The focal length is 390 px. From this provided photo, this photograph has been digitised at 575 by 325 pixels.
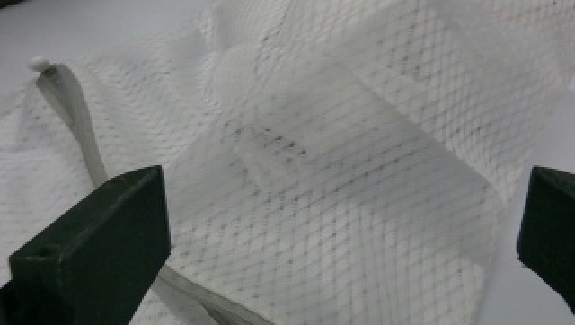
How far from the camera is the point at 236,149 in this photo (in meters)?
0.179

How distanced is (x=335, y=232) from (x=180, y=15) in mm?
230

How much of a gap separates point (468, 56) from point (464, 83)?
13 millimetres

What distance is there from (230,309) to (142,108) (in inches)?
5.33

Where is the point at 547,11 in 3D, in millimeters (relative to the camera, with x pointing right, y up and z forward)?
(147, 85, 209)

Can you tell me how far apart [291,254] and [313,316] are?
0.027 m

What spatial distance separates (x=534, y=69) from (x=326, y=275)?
161 millimetres

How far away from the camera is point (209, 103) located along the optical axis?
0.792 ft

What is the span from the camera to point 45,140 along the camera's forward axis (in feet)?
0.708

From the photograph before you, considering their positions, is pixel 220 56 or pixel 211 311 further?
pixel 220 56

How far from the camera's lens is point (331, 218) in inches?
6.93

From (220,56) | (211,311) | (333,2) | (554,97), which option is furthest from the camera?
(220,56)

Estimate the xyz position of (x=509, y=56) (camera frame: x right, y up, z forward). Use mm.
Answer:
(117, 56, 198)

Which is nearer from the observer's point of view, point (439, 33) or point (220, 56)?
point (439, 33)

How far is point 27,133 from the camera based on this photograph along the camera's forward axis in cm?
21.9

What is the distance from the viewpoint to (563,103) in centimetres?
26.7

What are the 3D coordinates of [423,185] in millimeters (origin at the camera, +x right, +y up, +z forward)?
(63, -11, 178)

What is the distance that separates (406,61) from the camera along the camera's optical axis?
0.563ft

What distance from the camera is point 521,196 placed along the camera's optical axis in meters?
0.210

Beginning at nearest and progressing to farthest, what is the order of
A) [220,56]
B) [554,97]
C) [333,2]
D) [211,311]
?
[211,311], [333,2], [554,97], [220,56]

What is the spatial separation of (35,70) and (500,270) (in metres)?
0.283

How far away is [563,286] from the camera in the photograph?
0.080 m
